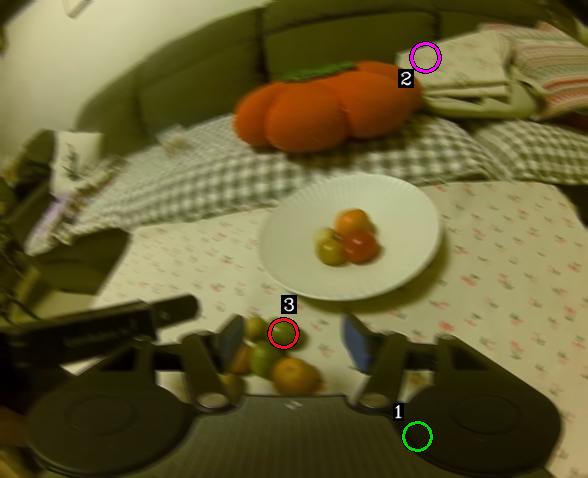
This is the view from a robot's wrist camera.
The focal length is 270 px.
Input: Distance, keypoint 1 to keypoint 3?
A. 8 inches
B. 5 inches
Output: A.
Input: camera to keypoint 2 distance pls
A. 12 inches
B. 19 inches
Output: B.
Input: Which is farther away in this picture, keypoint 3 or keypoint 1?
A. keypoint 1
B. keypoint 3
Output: B.
